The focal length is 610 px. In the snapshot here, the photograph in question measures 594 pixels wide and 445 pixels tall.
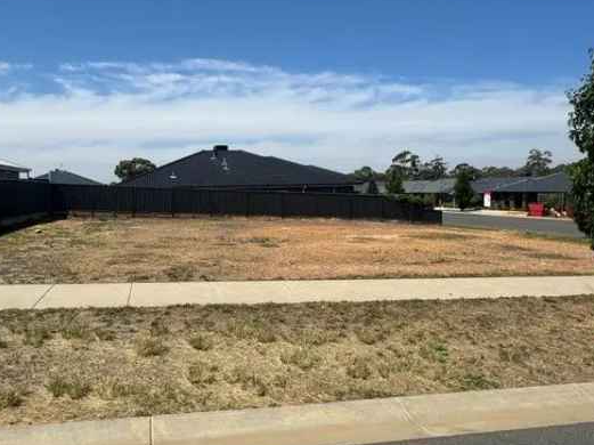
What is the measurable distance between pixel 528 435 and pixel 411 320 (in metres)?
3.34

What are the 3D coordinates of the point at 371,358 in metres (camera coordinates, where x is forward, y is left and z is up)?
(6.31, -0.75, -1.40)

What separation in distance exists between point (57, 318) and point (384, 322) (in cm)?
413

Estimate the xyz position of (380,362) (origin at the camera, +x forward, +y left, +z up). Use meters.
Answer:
(6.23, -0.83, -1.41)

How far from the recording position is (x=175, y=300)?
8.73 m

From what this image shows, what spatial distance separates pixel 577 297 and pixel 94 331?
7718mm

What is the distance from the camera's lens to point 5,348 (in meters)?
6.07

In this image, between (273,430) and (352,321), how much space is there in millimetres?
3439

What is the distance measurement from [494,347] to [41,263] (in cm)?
934

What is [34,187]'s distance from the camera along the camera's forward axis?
27831 mm

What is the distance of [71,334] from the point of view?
261 inches

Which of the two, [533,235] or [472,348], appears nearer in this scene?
[472,348]

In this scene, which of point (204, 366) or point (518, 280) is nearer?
point (204, 366)

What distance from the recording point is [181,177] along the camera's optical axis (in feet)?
142

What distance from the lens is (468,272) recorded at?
41.2ft

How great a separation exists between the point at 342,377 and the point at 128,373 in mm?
1999

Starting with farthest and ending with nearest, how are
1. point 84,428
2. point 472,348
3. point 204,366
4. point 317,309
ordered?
point 317,309, point 472,348, point 204,366, point 84,428

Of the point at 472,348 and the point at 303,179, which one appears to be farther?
the point at 303,179

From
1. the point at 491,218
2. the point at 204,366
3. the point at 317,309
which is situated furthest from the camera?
the point at 491,218

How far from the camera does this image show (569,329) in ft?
26.4

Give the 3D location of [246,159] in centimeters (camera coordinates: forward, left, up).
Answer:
(4779, 400, 501)

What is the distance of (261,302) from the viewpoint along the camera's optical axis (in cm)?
880

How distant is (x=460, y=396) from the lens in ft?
17.8
